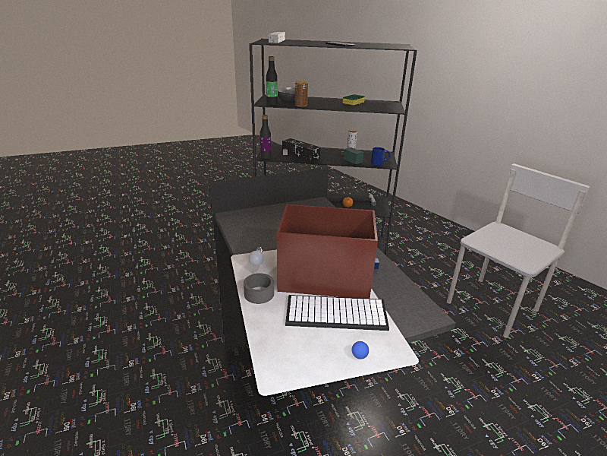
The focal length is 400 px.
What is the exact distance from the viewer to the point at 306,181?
188.9 cm

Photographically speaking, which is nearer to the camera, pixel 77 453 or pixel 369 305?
pixel 369 305

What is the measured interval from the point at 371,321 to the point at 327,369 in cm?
21.4

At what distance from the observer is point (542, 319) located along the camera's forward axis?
248.4 centimetres

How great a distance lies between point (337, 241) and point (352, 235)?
21.8 centimetres

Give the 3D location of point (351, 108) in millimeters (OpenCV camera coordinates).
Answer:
(251, -622, 2106)

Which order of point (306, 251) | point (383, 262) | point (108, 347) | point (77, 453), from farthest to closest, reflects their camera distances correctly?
point (108, 347) → point (77, 453) → point (383, 262) → point (306, 251)

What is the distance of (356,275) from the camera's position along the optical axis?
4.124 feet

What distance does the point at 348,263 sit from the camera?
123.8 cm

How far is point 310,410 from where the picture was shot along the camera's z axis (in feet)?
6.215

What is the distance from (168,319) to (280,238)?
1476 millimetres

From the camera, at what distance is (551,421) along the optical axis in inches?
73.82

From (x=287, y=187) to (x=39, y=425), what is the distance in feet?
5.004

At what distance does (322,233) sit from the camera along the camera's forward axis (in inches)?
55.90

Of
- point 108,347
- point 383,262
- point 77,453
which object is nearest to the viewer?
point 383,262

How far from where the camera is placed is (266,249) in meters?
1.540

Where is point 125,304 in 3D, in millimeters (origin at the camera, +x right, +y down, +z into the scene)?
(-1101, 472, 2506)

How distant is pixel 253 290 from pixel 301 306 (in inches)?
6.18

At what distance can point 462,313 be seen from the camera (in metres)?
2.514

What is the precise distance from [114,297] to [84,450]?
1028mm

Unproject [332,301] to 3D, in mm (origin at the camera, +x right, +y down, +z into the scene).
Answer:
(91, 228, 1262)

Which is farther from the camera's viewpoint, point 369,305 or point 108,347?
point 108,347
